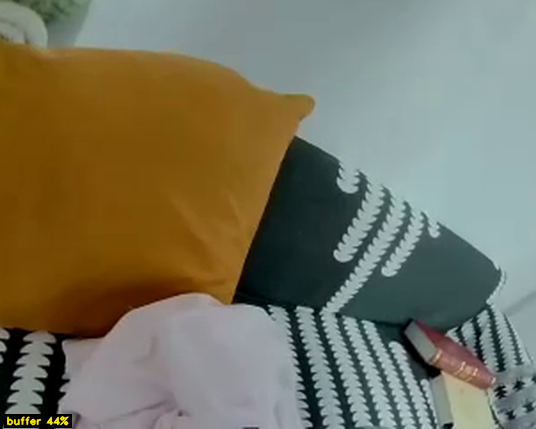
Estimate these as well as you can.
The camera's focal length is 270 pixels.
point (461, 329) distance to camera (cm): 74
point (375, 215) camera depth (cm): 51
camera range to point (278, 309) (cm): 55
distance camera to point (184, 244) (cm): 31
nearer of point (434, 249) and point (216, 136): point (216, 136)
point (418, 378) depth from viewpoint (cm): 52
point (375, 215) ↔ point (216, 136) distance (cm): 35
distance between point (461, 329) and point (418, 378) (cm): 38
